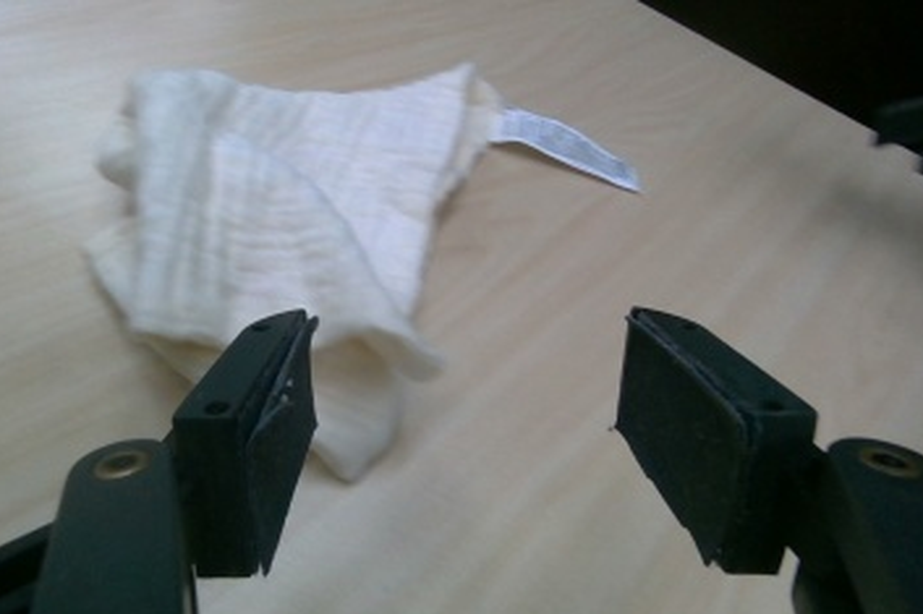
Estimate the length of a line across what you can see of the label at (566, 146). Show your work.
Actual size ≈ 8.9 cm
Opposite edges: (501, 123), (634, 171)
Size in pixels = √((634 - 501)² + (171 - 123)²) = 141 px
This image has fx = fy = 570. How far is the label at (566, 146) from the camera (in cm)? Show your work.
Depth = focal length · actual size / size in pixels = 570 · 8.9 / 141 = 36.0 cm
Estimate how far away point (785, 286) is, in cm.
30.6
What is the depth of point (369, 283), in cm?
17.3
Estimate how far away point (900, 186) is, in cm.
41.9
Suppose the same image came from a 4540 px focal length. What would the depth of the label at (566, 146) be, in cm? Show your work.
Depth = focal length · actual size / size in pixels = 4540 · 8.9 / 141 = 286.6 cm
